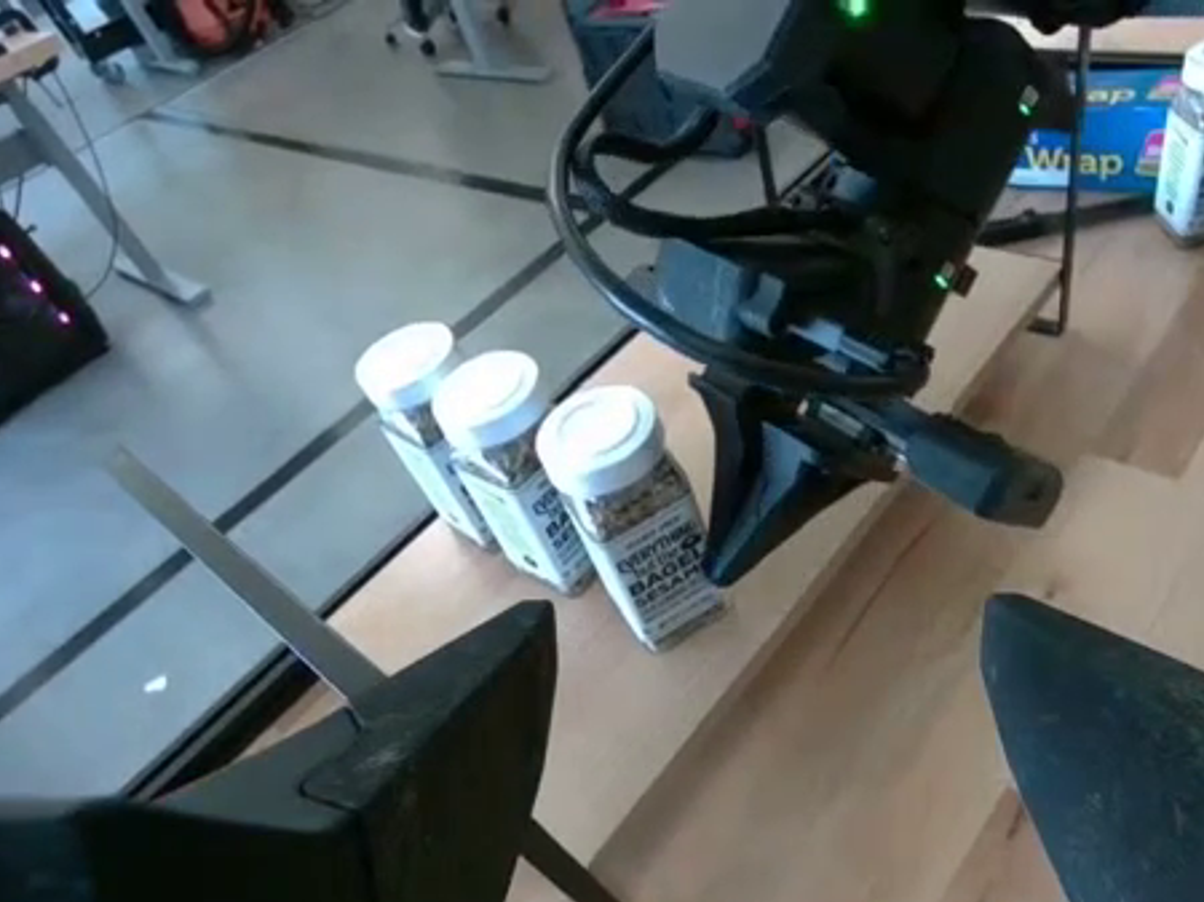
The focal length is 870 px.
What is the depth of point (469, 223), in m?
2.65
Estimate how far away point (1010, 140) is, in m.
0.27
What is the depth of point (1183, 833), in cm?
6.9
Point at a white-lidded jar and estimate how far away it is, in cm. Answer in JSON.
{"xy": [402, 365], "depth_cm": 36.7}
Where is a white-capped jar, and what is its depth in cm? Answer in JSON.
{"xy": [611, 467], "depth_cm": 29.4}
